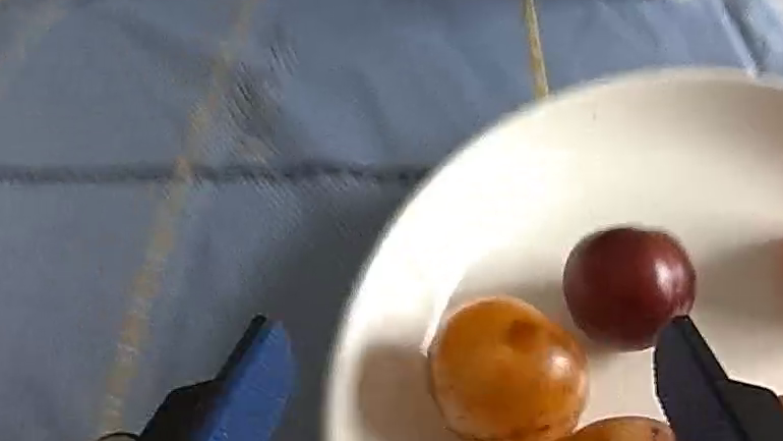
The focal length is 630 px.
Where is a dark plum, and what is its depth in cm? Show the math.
Location: (626, 288)
Edge pixels: (629, 227), (629, 349)
Size in the image = 349 - 227 = 122 px
Physical size ≈ 3.5 cm
Depth = focal length · physical size / size in the image = 630 · 3.5 / 122 = 18.1 cm
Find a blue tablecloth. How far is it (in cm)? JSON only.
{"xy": [174, 129], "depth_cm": 27.0}
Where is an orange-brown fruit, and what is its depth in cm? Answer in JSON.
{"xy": [509, 378], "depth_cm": 14.2}
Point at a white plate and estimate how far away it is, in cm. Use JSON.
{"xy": [684, 129], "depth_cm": 23.1}
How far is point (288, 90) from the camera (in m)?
0.285
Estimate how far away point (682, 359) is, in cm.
10.5
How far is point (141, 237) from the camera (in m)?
0.228
